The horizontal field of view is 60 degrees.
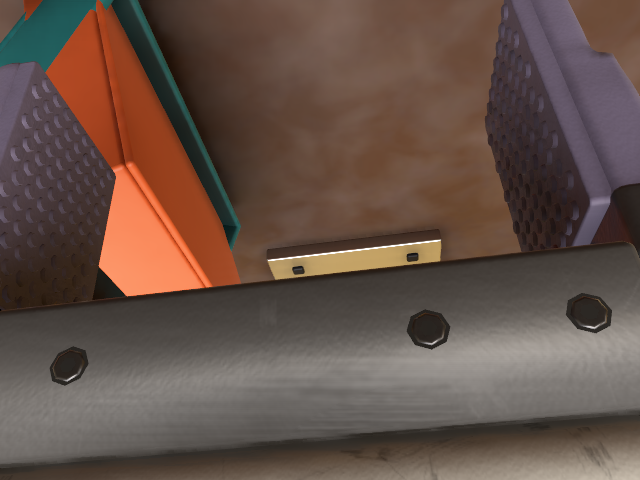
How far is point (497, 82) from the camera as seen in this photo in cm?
11.8

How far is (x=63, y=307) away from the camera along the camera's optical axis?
0.073 metres

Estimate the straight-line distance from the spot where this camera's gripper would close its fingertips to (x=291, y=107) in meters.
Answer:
0.216

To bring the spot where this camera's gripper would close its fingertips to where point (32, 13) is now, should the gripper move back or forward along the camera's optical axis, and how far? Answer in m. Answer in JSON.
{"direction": "forward", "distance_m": 0.106}

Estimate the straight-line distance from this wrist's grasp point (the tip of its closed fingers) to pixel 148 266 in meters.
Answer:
0.119

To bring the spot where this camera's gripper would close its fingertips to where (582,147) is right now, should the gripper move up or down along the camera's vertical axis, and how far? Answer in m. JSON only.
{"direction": "down", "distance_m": 0.019}

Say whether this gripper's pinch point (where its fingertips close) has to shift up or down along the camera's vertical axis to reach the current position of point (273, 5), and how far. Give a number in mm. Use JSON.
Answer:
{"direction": "up", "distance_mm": 85}

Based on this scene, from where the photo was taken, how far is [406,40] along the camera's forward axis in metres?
0.302

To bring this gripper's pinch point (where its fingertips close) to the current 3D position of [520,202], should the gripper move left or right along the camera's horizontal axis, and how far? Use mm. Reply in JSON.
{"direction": "right", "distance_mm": 49}

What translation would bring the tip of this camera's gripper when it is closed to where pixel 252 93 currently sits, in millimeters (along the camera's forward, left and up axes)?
(200, 31, 53)

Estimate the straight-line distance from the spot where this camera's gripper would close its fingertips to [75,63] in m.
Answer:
0.122

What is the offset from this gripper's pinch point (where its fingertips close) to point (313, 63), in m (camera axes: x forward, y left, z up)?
(0.184, -0.005, 0.065)

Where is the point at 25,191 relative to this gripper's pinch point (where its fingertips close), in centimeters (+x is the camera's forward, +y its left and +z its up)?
(-2.1, 4.7, -2.4)

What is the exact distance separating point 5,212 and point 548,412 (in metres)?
0.092

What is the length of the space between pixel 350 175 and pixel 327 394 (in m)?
0.339

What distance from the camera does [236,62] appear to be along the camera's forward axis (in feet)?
1.011

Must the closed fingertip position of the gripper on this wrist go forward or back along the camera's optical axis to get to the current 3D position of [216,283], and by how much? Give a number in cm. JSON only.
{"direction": "forward", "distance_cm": 13.5}

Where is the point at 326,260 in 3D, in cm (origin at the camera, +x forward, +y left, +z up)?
(46.5, -0.5, -1.7)

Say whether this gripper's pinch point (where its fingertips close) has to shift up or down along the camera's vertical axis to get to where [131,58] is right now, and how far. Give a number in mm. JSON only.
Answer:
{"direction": "up", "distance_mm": 51}

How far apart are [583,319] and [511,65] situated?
63 mm
